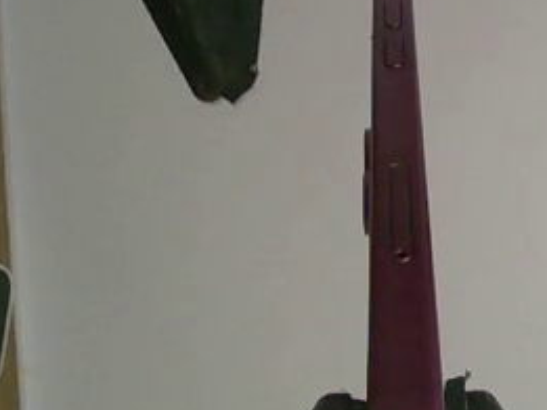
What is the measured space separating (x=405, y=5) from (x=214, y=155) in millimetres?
440

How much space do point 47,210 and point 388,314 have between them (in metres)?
0.547

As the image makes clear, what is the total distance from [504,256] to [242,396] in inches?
8.04

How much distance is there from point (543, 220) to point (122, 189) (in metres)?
0.293

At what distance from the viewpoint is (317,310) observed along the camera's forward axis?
22.45 inches

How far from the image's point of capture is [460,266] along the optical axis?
54.7 centimetres

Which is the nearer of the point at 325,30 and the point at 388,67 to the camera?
the point at 388,67

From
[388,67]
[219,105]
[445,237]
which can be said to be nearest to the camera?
[388,67]

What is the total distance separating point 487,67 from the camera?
0.539 m

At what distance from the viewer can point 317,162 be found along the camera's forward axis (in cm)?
56.8

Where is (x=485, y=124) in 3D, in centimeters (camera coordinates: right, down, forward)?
(14.3, -5.4, 54.0)

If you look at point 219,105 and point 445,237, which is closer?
point 445,237

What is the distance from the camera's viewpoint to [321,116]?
56.6cm

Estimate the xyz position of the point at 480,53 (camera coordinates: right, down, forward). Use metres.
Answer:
(0.141, -0.103, 0.540)

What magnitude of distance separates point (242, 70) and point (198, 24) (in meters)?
0.021

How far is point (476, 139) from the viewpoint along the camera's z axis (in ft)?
1.778

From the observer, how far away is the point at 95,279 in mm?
606

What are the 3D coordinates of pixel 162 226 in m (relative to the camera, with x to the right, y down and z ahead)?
(-0.075, 0.015, 0.593)

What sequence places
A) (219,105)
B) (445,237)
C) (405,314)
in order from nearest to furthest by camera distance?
(405,314)
(445,237)
(219,105)

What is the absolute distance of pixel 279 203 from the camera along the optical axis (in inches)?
22.61

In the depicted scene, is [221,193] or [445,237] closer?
[445,237]

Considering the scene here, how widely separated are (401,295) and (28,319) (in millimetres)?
557

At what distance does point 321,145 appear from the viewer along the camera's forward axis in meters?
0.567
